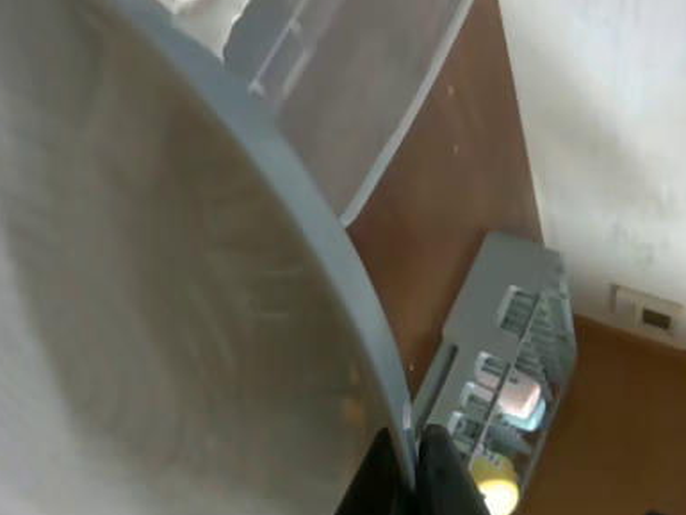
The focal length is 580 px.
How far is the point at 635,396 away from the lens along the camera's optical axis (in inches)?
42.46

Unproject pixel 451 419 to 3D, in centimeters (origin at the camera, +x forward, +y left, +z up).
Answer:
(69.3, -13.3, -19.6)

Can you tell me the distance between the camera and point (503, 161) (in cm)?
73.2

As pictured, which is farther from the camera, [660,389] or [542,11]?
[660,389]

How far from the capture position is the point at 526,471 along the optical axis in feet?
3.454

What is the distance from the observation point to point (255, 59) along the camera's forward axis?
0.350 metres

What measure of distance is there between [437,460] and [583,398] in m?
1.160

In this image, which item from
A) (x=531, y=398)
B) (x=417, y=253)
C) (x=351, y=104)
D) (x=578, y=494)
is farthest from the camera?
(x=578, y=494)

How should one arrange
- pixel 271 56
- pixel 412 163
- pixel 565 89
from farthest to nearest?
pixel 565 89, pixel 412 163, pixel 271 56

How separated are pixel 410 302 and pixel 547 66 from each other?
0.310 m

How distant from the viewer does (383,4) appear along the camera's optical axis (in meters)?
0.362

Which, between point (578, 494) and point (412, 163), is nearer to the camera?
point (412, 163)

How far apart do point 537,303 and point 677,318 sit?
1.517ft

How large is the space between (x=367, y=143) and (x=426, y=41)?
0.071 m

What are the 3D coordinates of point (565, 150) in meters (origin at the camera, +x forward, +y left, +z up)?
(0.751, -0.302, 0.145)

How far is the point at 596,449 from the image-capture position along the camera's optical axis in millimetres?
1062

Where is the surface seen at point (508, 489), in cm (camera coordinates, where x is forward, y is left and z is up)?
(85.7, -25.2, -35.2)

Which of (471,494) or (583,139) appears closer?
(471,494)

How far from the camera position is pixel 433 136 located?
1.833 feet

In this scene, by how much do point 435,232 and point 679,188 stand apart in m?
0.342

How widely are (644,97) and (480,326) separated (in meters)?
0.332

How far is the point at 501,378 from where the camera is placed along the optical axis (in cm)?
68.8

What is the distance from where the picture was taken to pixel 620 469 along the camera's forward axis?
103.4cm
